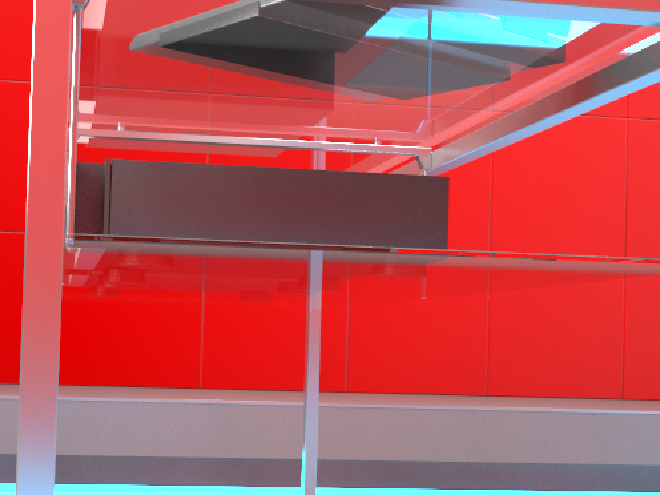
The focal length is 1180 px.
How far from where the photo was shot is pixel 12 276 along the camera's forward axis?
149 inches

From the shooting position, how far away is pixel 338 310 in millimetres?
4041

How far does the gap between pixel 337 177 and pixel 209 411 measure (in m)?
2.07

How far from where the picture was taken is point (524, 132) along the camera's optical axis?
1.35m

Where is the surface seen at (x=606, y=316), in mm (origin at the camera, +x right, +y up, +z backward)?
(969, -244, -4264)

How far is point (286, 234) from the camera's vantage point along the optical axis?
112 centimetres

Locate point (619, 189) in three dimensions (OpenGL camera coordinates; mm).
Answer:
(1020, 202, -4310)

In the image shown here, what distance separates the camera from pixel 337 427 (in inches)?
126

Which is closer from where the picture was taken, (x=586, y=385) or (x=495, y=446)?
(x=495, y=446)

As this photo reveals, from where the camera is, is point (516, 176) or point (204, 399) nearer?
point (204, 399)

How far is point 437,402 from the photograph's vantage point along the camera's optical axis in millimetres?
3507

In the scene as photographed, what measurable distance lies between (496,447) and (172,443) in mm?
900

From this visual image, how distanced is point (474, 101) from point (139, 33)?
439mm

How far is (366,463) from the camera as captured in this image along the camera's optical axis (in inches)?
134

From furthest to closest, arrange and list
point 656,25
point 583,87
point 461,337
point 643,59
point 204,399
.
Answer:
point 461,337
point 204,399
point 583,87
point 643,59
point 656,25

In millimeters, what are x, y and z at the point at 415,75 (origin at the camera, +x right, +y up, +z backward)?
(87, 176, -1232)

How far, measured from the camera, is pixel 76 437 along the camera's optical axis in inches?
119

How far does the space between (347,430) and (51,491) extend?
248 cm

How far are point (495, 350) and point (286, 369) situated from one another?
74 centimetres

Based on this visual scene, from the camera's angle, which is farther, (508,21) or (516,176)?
(516,176)

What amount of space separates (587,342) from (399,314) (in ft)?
2.26

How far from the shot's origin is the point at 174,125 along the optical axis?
5.03 ft

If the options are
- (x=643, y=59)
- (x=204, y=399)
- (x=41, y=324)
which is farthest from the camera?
(x=204, y=399)
